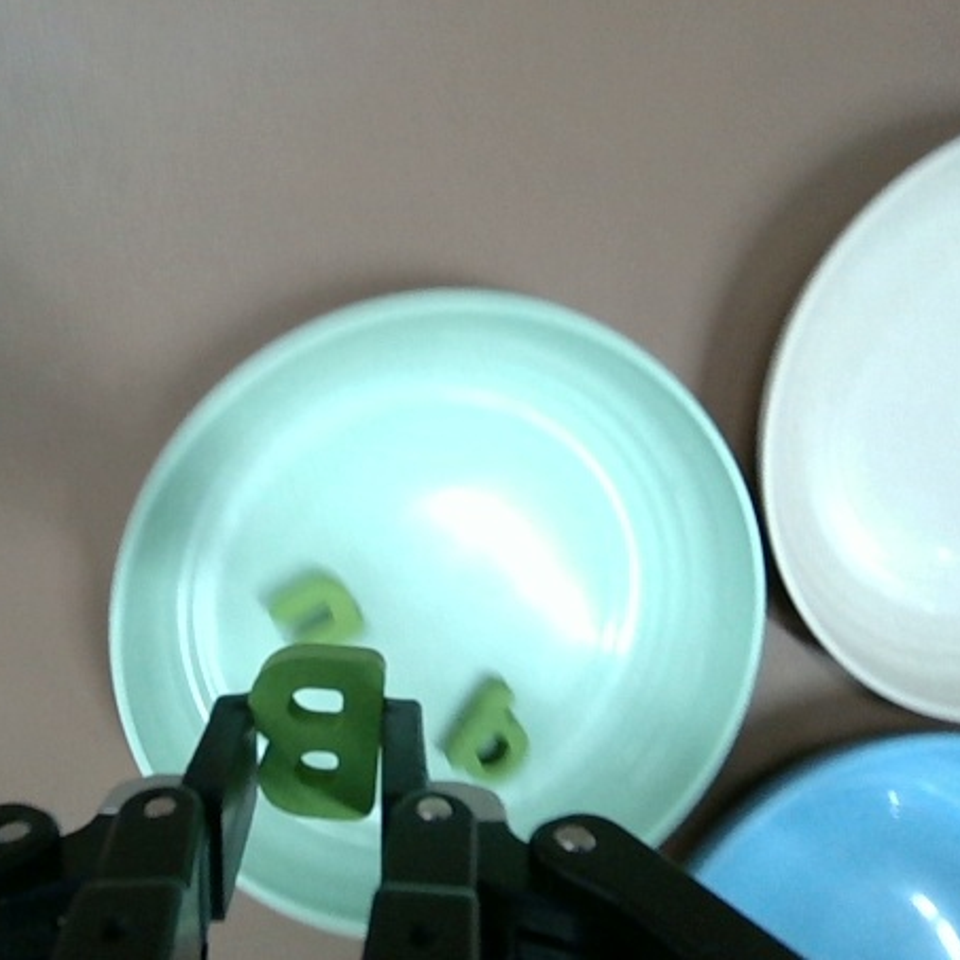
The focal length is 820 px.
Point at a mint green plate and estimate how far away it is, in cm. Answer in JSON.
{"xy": [524, 503], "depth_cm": 26.4}
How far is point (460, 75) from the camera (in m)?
0.247
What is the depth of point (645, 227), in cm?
26.2
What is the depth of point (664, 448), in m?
0.255
